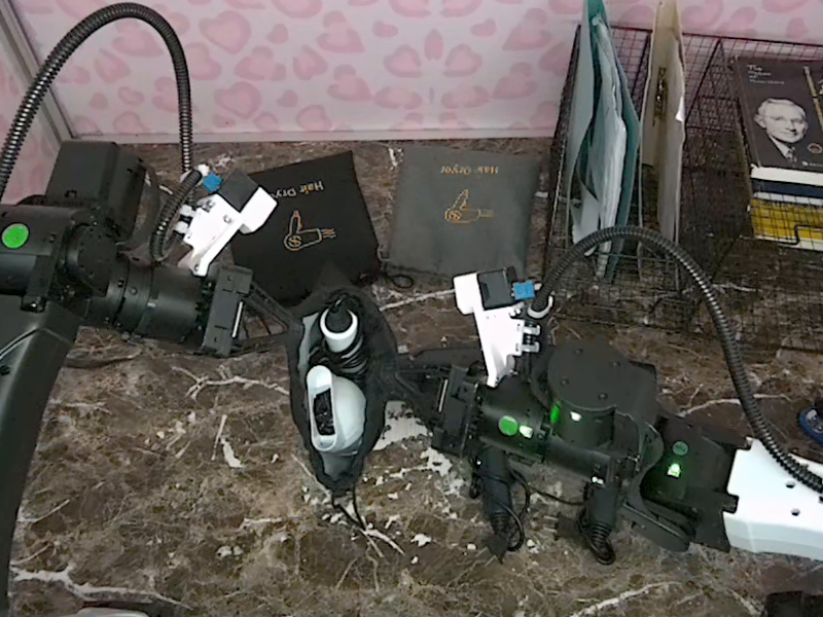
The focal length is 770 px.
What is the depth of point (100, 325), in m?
0.543
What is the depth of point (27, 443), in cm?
44.2
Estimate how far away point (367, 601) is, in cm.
80.5
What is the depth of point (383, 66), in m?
1.173
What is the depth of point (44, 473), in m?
0.902
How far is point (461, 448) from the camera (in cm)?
59.0
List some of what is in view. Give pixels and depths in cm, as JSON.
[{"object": "grey hair dryer pouch", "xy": [457, 212], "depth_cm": 113.6}, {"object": "black wire file rack", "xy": [781, 187], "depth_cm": 92.0}, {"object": "black portrait book", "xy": [813, 123], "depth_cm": 93.6}]
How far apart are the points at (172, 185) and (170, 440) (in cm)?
41.2
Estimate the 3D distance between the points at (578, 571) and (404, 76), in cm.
71.6
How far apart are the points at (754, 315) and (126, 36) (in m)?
0.968
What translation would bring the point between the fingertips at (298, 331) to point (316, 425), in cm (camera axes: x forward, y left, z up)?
1.9, -1.3, -8.4
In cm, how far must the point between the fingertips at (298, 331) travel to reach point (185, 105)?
20.7
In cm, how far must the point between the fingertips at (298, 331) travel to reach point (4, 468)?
26.3
